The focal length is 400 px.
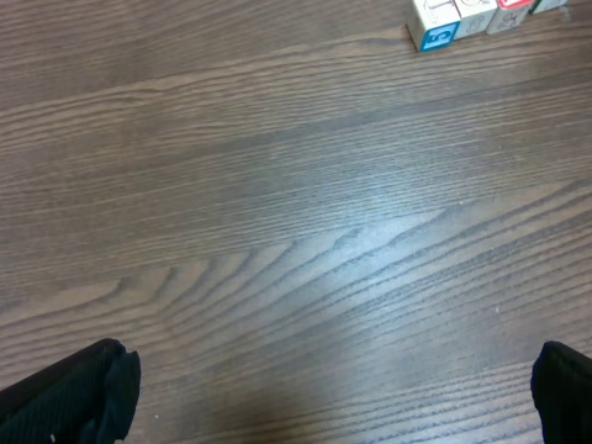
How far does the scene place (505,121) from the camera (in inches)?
12.24

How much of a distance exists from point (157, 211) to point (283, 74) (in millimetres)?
151

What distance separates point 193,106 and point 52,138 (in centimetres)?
11.8

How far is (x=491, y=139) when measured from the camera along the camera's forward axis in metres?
0.31

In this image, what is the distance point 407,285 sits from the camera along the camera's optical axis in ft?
0.96

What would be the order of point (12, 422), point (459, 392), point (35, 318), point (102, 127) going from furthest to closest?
1. point (102, 127)
2. point (35, 318)
3. point (459, 392)
4. point (12, 422)

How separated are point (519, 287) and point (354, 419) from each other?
15.4 centimetres

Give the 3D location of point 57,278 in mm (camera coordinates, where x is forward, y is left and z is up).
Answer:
(315, 181, -43)

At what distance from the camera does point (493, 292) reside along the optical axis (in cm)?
28.6

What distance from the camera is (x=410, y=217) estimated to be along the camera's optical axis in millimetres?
302

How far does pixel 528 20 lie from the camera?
0.33 m

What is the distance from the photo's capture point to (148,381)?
0.29 metres

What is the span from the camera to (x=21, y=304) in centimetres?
31.3

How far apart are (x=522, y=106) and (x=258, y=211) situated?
0.23 metres

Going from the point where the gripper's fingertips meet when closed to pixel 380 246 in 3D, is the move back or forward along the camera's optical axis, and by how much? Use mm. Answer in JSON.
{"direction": "forward", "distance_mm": 205}

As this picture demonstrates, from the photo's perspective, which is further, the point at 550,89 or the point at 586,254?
the point at 550,89

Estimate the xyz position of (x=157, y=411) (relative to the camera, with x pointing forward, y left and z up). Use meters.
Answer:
(0.289, 0.098, -0.135)

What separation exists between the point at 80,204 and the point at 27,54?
14.7cm

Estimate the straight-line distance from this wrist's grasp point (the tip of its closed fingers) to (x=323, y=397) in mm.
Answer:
208

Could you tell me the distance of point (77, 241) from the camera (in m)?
0.32

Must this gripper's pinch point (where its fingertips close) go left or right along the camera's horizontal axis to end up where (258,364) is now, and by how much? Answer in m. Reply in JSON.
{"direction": "left", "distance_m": 0.032}

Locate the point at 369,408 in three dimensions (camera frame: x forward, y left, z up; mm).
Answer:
(278, -52, -131)

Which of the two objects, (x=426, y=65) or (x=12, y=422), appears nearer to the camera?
(x=12, y=422)

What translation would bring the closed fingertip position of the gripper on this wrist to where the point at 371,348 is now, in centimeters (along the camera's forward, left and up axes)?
(19.1, -5.0, -5.7)

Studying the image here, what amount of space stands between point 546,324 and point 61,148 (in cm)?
40.1

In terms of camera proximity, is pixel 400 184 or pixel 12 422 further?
pixel 400 184

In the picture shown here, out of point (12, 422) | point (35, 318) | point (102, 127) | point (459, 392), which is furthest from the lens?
point (102, 127)
